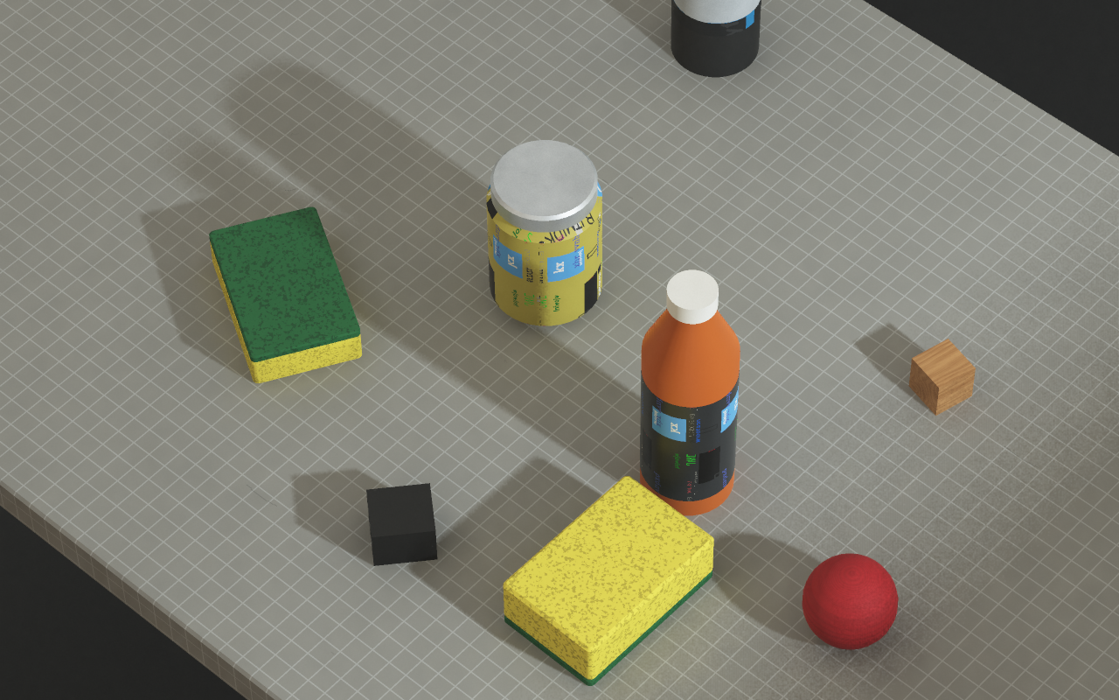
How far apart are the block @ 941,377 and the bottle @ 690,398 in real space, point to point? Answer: 0.20 m.
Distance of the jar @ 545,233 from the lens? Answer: 2.27 m.
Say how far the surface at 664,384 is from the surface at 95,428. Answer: 0.38 m.
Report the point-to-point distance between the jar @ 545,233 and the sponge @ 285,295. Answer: 0.18 m.
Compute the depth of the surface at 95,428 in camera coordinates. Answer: 2.29 m.
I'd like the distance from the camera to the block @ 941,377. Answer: 2.28 m.
